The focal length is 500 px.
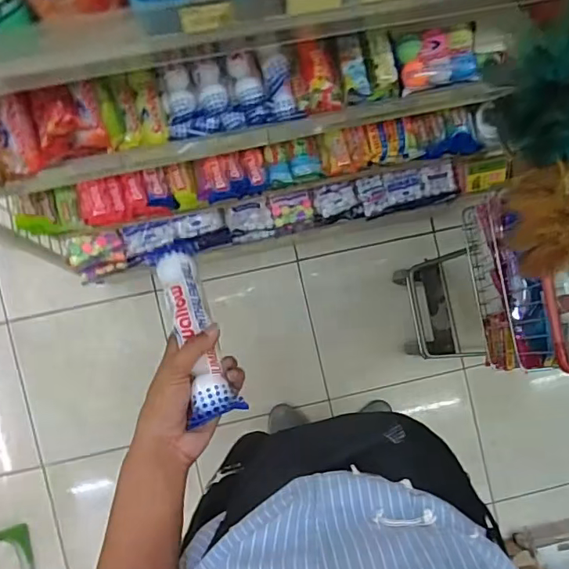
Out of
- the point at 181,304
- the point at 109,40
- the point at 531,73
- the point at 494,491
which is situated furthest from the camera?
the point at 494,491

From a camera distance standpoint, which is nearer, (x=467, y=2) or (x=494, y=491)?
(x=467, y=2)

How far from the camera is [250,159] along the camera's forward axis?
1.058m

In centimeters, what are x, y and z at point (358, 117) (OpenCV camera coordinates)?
(12.5, -25.4, 87.5)

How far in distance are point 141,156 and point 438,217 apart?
0.941m

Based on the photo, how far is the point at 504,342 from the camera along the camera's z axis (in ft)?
2.857

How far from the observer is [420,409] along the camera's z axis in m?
1.454

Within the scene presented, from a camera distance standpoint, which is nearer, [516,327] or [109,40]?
[109,40]

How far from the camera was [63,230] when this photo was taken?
106.0cm

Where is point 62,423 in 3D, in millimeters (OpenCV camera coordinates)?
(-635, 419, 1468)

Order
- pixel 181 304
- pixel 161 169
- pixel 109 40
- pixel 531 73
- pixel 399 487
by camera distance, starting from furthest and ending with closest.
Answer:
pixel 161 169 > pixel 109 40 > pixel 181 304 > pixel 399 487 > pixel 531 73

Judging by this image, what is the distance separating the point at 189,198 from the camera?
3.493 ft

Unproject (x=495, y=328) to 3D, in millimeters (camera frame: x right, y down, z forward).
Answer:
(393, 88, 904)

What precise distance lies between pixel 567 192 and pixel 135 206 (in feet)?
2.847

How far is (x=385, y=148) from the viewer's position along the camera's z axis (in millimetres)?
1069

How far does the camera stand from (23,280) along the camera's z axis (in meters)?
1.498

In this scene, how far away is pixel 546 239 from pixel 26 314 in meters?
1.478

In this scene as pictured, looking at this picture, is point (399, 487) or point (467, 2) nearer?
point (399, 487)

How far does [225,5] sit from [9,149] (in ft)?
1.289

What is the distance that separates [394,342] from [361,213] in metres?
0.425

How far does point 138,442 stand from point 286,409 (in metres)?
1.029

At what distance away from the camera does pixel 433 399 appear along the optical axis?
1.450 m

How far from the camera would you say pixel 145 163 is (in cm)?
86.4
